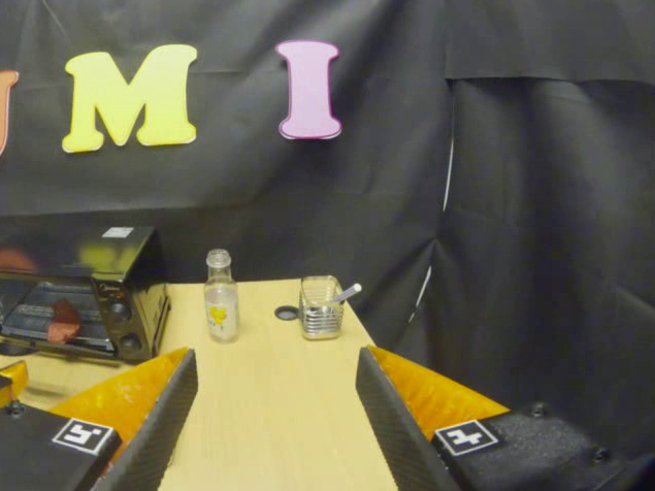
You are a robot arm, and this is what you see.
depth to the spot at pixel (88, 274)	15 in
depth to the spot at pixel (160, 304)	21 in
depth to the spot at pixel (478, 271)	33 in
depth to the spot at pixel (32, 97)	20 in
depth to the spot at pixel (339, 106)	31 in
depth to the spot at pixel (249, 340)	23 in
